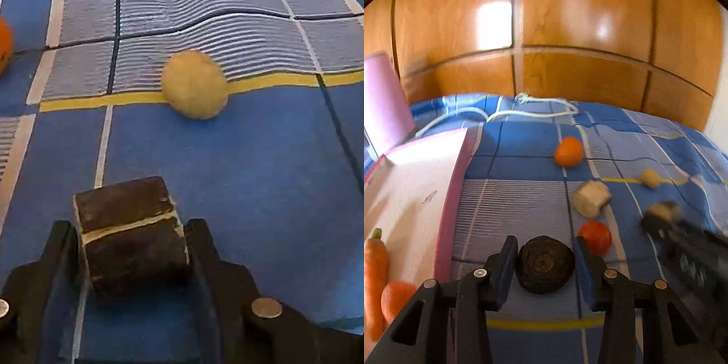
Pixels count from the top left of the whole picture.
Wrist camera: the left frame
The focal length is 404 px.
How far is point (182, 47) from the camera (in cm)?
18.8
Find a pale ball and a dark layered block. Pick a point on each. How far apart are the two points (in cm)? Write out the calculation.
Pale ball: pixel (195, 84), depth: about 14.8 cm
Dark layered block: pixel (130, 233), depth: about 10.0 cm
Gap across the image: about 4.9 cm
Depth gap = 14.8 - 10.0 = 4.8 cm
Distance = sqrt(gap across the image^2 + depth gap^2) = sqrt(4.9^2 + 4.8^2) = 6.9 cm
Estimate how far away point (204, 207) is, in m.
0.129
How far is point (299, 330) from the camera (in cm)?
6.7
